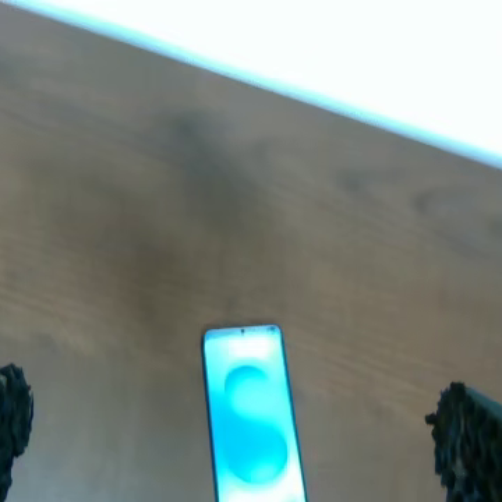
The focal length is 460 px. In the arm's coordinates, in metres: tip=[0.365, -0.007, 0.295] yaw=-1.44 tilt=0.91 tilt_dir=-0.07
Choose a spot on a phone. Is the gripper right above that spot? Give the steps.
Phone: at (254, 446)
Spot straight below the gripper: (131, 444)
Offset right in the picture ≈ 0.099 m
Offset up in the picture ≈ 0.000 m
Picture right, in the arm's axes = (cos(yaw), sin(yaw)) = (cos(-1.44), sin(-1.44)) = (0.130, -0.991)
Picture up, in the arm's axes = (-sin(yaw), cos(yaw)) = (0.991, 0.130)
Move = offset right × picture right + offset up × picture up = 0.099 × (0.130, -0.991) + 0.000 × (0.991, 0.130) = (0.013, -0.098) m
Target = tip + move = (0.365, -0.007) + (0.013, -0.098) = (0.378, -0.105) m
Distance to move = √(0.013² + (-0.098)²) = 0.099 m
Lined up (within 0.02 m)? 0.099 ≥ 0.02, so no
